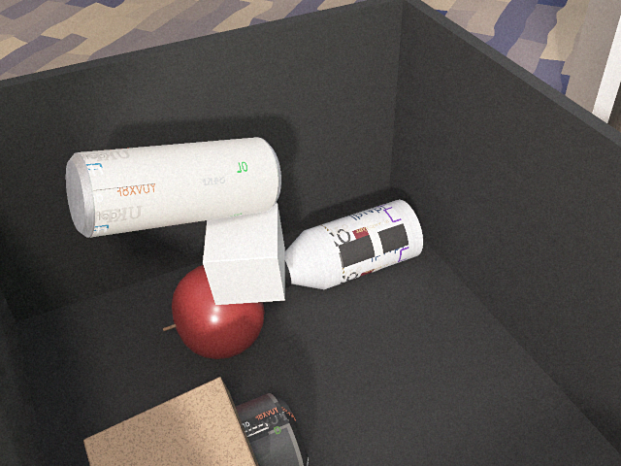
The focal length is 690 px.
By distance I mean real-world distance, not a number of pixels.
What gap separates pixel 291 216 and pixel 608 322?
1.024 ft

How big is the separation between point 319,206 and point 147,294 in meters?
0.186

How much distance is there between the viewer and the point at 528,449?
501 millimetres

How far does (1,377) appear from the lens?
43.4 centimetres

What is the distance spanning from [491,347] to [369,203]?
0.207 meters

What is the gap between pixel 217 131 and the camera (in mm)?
576

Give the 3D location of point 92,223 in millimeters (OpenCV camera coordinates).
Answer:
(-131, -6, 413)

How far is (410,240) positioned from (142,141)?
0.248 m

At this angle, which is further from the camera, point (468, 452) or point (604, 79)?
point (604, 79)

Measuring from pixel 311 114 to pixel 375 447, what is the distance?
28.6 cm

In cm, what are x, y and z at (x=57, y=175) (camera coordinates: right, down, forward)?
(-19.7, -4.5, 53.5)

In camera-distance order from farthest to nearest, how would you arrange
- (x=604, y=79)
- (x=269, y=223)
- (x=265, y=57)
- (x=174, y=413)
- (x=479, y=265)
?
(x=604, y=79) > (x=479, y=265) > (x=265, y=57) > (x=269, y=223) > (x=174, y=413)

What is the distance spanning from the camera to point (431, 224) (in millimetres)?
652

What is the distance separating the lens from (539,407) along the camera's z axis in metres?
0.528

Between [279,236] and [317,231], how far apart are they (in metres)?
0.100

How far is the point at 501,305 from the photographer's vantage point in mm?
582

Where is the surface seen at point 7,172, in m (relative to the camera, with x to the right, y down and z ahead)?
(-0.227, -0.045, 0.515)

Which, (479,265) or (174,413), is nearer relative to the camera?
(174,413)

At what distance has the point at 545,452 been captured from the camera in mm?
499

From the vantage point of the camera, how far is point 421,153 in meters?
0.628

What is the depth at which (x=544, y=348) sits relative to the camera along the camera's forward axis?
1.781ft

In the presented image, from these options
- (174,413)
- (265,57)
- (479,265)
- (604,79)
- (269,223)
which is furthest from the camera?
(604,79)
